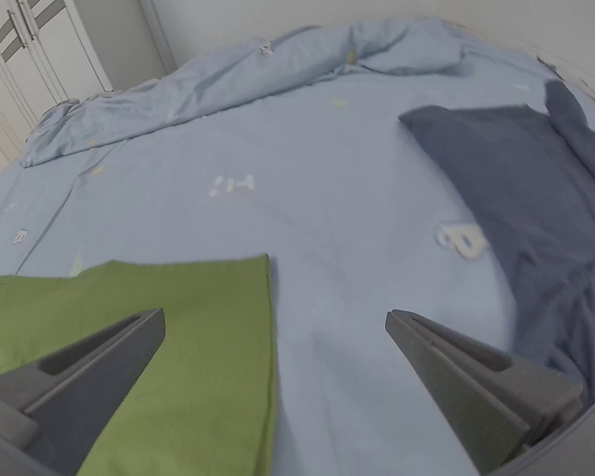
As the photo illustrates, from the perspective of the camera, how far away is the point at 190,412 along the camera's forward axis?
11.9 centimetres

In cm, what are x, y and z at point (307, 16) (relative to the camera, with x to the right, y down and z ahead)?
(8.3, -111.4, 94.9)

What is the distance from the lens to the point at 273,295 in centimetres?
17.2

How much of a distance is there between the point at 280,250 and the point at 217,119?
305mm

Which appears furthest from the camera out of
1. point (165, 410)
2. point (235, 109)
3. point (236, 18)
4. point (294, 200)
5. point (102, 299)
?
point (236, 18)

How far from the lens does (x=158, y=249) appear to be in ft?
0.692

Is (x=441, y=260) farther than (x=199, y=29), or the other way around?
(x=199, y=29)

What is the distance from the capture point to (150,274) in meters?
0.176

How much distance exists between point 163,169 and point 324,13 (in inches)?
49.53

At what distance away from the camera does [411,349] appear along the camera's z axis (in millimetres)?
85

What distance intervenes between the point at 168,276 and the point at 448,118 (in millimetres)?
310

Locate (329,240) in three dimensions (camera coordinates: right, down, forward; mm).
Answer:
(25, 2, 193)

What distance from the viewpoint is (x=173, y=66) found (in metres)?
1.140

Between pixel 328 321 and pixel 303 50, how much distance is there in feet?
1.575

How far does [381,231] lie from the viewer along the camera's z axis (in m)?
0.191

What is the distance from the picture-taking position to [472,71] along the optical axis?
37.0cm

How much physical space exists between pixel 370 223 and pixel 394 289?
58 millimetres

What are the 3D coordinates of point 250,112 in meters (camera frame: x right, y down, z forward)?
(-0.078, -0.209, 0.373)

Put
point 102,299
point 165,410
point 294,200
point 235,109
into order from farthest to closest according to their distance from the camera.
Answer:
point 235,109 → point 294,200 → point 102,299 → point 165,410

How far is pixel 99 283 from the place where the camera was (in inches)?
6.52

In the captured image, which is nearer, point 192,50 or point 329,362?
point 329,362

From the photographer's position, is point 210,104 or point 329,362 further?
point 210,104

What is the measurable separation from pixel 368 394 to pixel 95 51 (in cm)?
135.4
